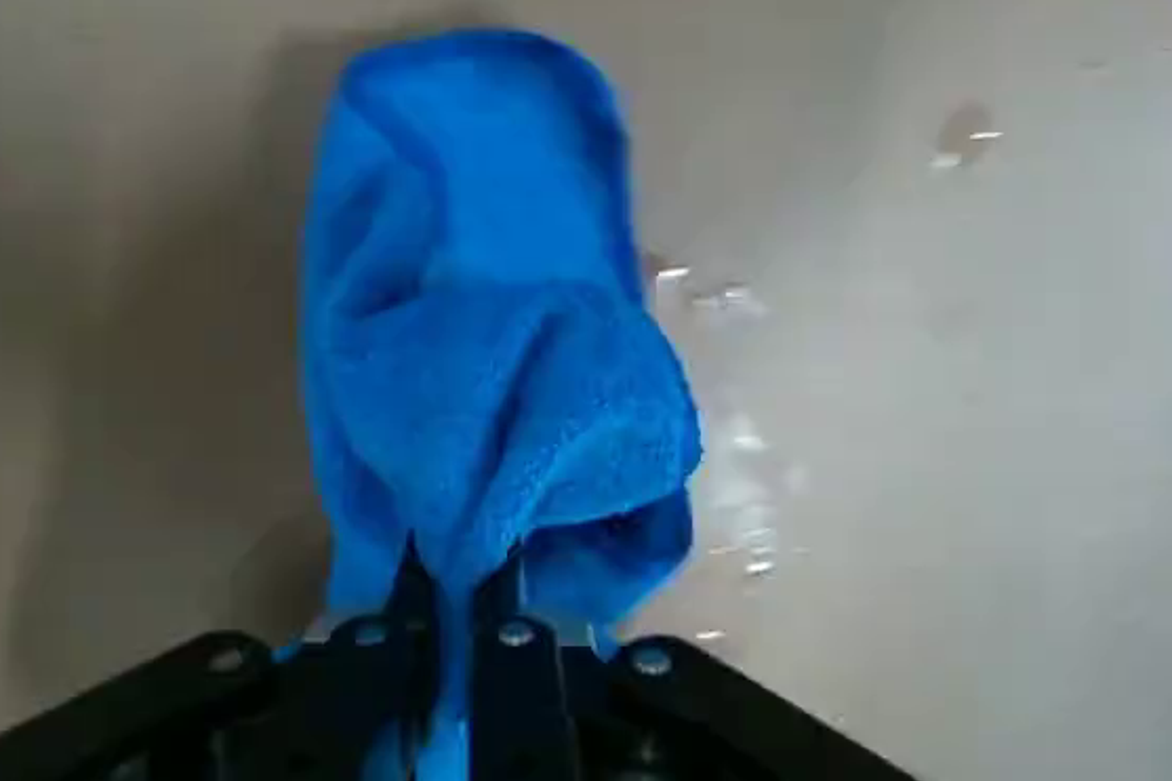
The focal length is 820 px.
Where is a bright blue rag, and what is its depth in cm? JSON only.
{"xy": [499, 403], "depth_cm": 13.7}
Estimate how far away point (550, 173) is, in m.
0.166
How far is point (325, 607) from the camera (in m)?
0.206
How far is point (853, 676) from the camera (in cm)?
27.3
